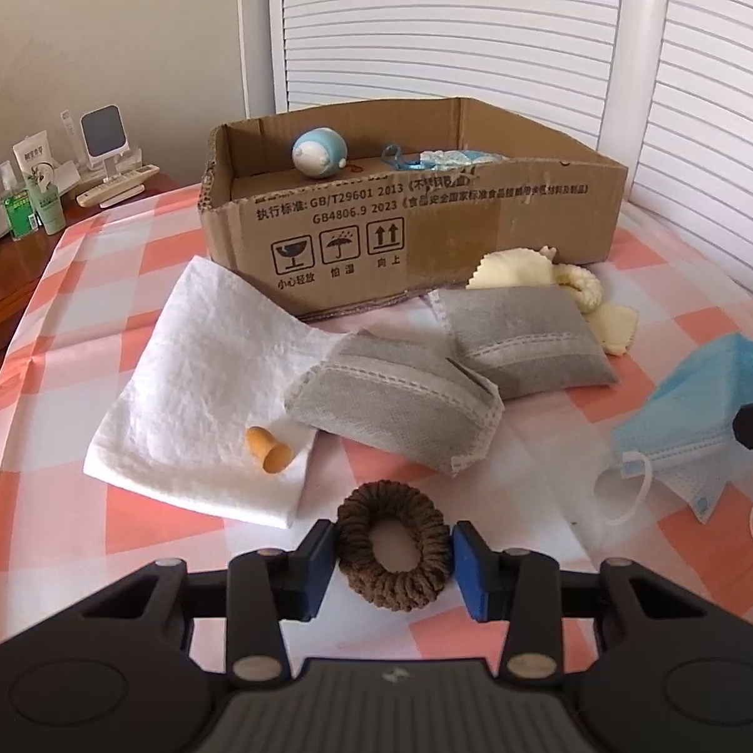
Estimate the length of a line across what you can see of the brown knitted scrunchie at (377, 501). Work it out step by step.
True size ≈ 4.2 cm
Edges: (385, 480), (402, 610)
Apparent size = √((402 − 385)² + (610 − 480)²) = 131 px
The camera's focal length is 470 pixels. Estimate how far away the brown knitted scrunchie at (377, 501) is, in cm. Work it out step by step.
Distance from the camera = focal length × true size / apparent size = 470 × 4.2 / 131 = 15.1 cm
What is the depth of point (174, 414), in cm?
18.1
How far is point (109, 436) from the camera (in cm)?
17.0
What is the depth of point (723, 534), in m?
0.160
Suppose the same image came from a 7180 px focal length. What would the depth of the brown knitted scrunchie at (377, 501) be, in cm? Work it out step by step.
Distance from the camera = focal length × true size / apparent size = 7180 × 4.2 / 131 = 230.2 cm
